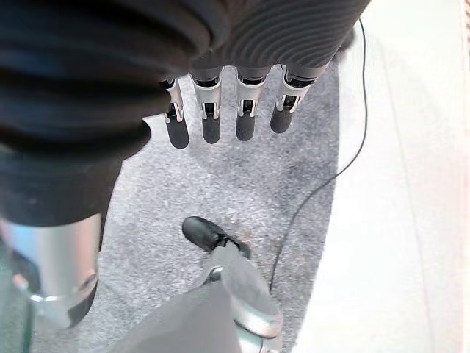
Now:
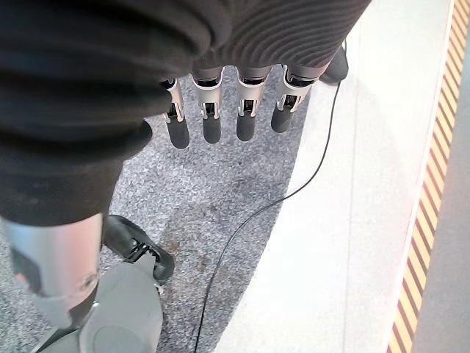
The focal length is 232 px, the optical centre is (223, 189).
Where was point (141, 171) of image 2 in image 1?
[205, 177]
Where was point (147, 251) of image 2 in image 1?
[229, 241]
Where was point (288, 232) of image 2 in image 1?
[348, 205]
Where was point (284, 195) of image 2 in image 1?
[336, 172]
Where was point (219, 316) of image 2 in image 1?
[302, 290]
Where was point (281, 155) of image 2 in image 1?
[324, 136]
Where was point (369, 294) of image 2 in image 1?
[443, 250]
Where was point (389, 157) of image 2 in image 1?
[432, 115]
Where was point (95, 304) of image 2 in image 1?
[226, 266]
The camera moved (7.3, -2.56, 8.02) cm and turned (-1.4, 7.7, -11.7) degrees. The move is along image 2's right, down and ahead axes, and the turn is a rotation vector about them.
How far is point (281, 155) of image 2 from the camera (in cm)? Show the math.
Match in image 1: (324, 136)
Lens distortion: small
Without the rotation = (324, 136) rotated by (1.4, -7.7, 11.7) degrees = (298, 150)
Parallax in x = 298 - 281 = 17 px
Pixels from centre = 298 - 223 = 75 px
Depth = (focal length · move right - pixels from centre · move ahead) / parallax = (232 · 7.3 - 75 · 8.02) / 17 = (1693.6 - 601.5) / 17 = 1092.1 / 17 = 64.2 cm
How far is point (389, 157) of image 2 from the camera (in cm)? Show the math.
Match in image 1: (432, 115)
Lens distortion: small
Without the rotation = (432, 115) rotated by (1.4, -7.7, 11.7) degrees = (392, 154)
Parallax in x = 392 - 389 = 3 px, too small to triangulate
Depth by eye ≈ 75.0 cm
